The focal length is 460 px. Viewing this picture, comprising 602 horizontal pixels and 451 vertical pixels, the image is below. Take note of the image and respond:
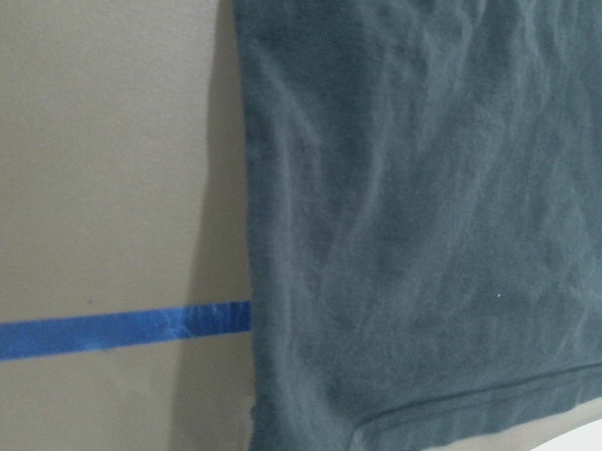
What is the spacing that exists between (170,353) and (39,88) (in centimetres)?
7.8

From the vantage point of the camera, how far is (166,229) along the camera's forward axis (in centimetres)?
12.6

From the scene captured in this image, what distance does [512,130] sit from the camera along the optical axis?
17.6 cm

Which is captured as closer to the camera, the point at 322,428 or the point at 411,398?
the point at 322,428

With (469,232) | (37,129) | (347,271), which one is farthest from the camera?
(469,232)

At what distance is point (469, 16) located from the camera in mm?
156

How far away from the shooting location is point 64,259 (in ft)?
0.379

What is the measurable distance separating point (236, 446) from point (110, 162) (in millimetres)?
96

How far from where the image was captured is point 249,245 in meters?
0.130

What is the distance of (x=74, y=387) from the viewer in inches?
4.77

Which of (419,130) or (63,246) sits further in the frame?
(419,130)

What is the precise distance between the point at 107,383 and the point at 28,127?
70 millimetres

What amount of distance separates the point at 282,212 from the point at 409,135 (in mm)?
53

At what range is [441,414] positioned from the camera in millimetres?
184

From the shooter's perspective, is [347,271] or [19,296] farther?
[347,271]

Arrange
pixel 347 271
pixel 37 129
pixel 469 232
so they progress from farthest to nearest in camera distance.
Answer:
pixel 469 232 > pixel 347 271 > pixel 37 129

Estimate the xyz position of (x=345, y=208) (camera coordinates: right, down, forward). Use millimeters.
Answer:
(14, -5, 142)

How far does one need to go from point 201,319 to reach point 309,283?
0.034m

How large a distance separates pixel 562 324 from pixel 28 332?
0.204m

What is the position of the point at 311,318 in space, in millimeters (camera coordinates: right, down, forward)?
(3, 29, 142)

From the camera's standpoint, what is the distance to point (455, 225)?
0.549 feet

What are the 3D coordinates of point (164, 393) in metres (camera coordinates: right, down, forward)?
(-0.040, 0.049, 0.132)

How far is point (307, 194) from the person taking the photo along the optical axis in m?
0.135
